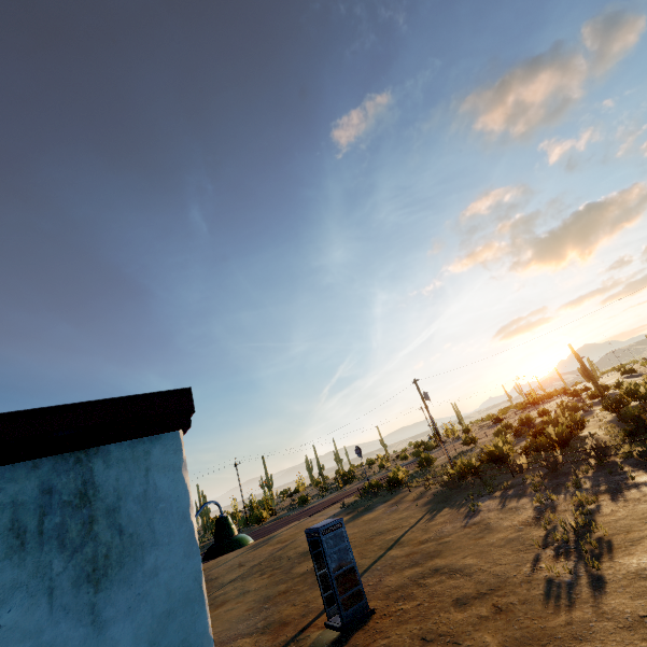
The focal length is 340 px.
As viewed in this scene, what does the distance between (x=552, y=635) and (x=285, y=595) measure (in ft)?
37.6

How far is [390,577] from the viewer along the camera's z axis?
511 inches

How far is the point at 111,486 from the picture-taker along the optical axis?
77.8 inches

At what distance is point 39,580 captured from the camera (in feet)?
5.44

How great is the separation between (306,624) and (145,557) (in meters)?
12.9

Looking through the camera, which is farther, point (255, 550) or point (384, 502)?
point (384, 502)

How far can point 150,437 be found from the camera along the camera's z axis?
86.4 inches

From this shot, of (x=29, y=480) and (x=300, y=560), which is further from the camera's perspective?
(x=300, y=560)

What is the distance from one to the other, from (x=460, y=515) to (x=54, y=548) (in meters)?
20.2

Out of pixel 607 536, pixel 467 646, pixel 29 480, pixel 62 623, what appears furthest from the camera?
pixel 607 536

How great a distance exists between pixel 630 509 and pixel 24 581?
16.3 meters

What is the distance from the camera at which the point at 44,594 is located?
1646 millimetres

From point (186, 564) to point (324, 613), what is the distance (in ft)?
43.2

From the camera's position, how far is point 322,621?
1130 cm

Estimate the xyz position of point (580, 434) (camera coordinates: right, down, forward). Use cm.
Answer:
(2113, 920, 2893)

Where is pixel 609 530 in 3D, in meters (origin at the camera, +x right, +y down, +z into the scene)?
(8.82, 6.41, 10.90)

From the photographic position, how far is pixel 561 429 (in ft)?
82.3

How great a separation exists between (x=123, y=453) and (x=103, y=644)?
88cm

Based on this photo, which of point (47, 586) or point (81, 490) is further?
point (81, 490)

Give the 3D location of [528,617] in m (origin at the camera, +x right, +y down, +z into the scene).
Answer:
(4.62, 6.69, 7.98)

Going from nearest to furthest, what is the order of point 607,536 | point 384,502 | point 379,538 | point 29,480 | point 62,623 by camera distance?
point 62,623 < point 29,480 < point 607,536 < point 379,538 < point 384,502

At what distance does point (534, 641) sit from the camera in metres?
7.16

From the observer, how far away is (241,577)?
20.7 m
